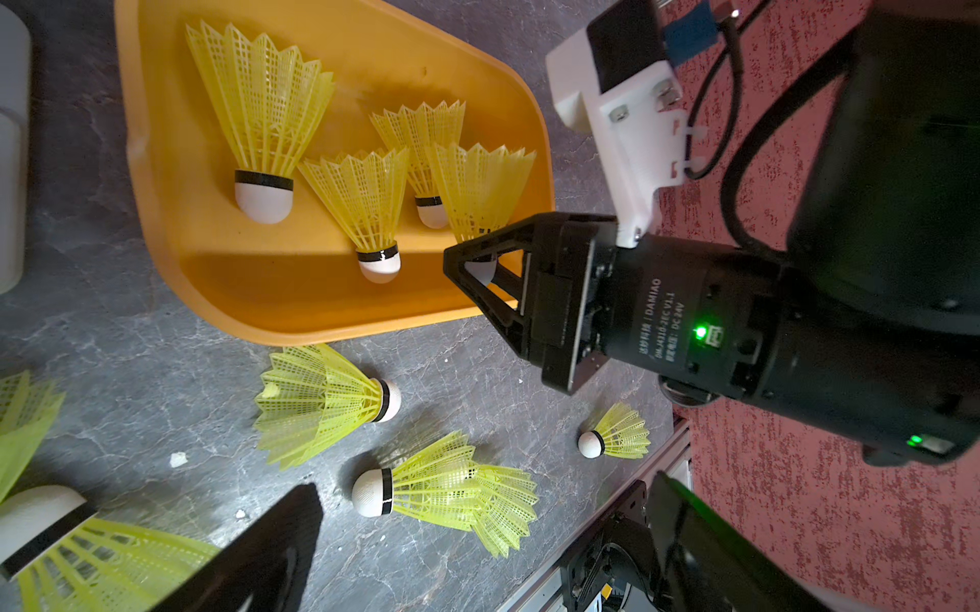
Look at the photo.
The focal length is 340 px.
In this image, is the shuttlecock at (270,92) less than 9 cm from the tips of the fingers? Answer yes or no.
No.
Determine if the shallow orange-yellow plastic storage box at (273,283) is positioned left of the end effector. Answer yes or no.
Yes.
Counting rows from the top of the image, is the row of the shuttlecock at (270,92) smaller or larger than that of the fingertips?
Smaller.
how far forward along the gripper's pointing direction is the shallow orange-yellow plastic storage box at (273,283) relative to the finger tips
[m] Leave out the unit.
0.122
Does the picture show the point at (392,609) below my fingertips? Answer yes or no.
Yes.
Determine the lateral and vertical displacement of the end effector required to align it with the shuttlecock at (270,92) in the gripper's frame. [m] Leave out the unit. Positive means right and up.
(-0.100, 0.098)
